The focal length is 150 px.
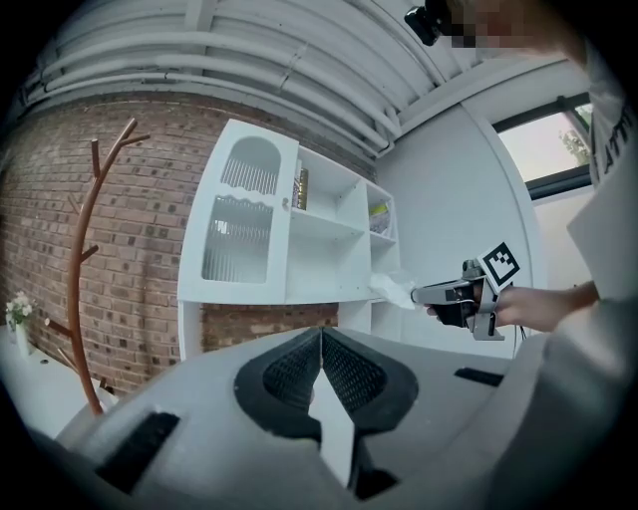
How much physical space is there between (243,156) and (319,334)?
1.883 ft

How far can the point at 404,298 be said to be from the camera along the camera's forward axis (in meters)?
0.254

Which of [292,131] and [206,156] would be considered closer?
[206,156]

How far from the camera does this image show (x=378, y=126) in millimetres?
1117

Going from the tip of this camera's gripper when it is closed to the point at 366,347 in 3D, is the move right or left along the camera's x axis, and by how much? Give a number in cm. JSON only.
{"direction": "right", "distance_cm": 1.9}

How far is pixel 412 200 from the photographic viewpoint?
3.608ft

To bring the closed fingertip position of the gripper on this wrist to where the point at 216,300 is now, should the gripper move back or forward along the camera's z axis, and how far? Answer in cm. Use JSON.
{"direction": "forward", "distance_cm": 23.3}

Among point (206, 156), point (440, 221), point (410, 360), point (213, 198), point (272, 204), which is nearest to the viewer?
point (410, 360)

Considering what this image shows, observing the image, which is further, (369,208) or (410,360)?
(369,208)

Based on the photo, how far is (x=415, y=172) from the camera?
3.531ft

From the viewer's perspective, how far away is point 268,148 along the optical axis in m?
0.480

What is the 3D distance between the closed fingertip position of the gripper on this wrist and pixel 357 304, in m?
0.660

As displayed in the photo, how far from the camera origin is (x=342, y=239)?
839mm

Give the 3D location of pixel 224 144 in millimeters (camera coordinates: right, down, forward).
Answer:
(-320, -372, 391)

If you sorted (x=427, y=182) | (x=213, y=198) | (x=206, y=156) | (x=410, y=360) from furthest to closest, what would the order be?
1. (x=427, y=182)
2. (x=206, y=156)
3. (x=213, y=198)
4. (x=410, y=360)

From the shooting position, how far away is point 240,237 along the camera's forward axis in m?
0.403

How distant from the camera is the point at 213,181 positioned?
1.209 ft

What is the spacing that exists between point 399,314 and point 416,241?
599mm

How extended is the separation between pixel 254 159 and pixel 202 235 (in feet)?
1.021

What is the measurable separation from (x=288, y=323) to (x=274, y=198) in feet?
2.048

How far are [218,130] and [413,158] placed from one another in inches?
60.01

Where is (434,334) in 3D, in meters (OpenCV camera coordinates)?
(0.780, 0.544, 0.808)

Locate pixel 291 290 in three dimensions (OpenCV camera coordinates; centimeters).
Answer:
(-13.7, 17.5, 71.6)

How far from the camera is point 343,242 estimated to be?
0.834 metres

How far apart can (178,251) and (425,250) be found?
57.92 inches

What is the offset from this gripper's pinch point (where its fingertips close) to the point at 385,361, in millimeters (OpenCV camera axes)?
(24, -1, -49)

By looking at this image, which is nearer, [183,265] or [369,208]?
[183,265]
